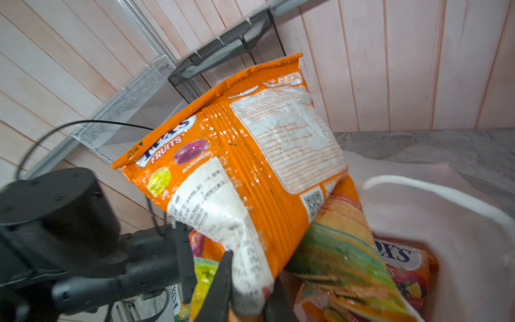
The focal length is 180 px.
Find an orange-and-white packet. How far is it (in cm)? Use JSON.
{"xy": [240, 165], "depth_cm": 9.0}
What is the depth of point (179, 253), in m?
0.154
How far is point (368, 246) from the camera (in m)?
0.081
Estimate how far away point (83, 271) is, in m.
0.137
